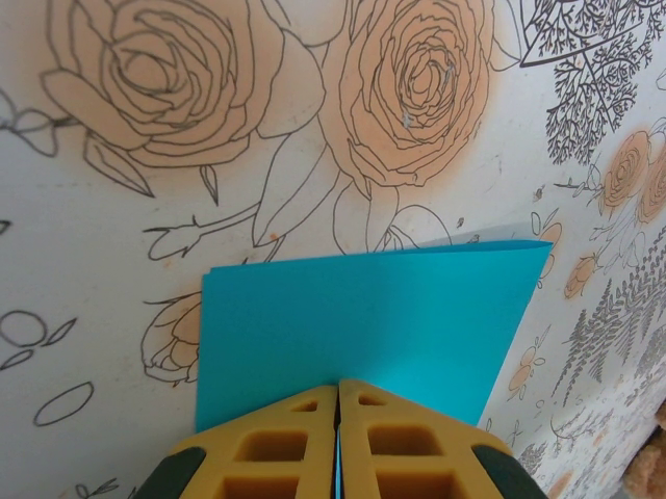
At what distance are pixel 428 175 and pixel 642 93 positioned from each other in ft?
0.294

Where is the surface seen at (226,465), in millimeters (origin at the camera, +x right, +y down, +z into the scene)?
(-15, 31, 59)

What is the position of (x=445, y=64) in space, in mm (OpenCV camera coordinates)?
(21, -33, 73)

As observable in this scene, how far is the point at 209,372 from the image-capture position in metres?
0.070

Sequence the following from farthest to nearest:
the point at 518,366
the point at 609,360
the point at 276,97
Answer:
the point at 609,360 → the point at 518,366 → the point at 276,97

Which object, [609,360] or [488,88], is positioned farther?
[609,360]

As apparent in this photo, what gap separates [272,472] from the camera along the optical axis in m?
0.058

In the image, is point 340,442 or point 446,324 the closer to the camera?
point 340,442

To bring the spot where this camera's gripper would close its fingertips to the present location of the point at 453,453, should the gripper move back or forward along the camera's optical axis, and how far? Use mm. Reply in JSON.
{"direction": "back", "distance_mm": 33}

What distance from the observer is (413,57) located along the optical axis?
0.226 feet

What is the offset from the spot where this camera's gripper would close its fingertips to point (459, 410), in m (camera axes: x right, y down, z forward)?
(0.039, 0.016, 0.035)

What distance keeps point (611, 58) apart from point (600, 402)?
0.234 m

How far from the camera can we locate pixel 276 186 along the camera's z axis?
0.209 ft

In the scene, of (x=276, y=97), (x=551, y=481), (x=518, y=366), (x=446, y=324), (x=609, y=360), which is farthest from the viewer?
(x=551, y=481)

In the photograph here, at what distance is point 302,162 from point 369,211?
1.8 centimetres

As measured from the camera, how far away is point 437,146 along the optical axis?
81 millimetres

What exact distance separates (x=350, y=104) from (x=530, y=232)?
7.6cm

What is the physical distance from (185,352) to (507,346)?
0.331 feet

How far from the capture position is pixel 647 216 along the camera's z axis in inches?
6.59

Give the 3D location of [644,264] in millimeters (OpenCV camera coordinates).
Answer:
(150, 7, 192)

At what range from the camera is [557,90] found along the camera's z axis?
3.79 inches

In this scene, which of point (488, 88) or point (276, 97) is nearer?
point (276, 97)

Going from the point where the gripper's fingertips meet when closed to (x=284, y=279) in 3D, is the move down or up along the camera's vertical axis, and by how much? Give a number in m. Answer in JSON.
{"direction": "up", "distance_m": 0.030}

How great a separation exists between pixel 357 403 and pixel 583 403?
216 mm

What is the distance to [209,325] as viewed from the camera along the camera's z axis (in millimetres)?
67

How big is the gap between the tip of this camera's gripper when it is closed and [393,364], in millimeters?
16

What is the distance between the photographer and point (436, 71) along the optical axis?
0.073m
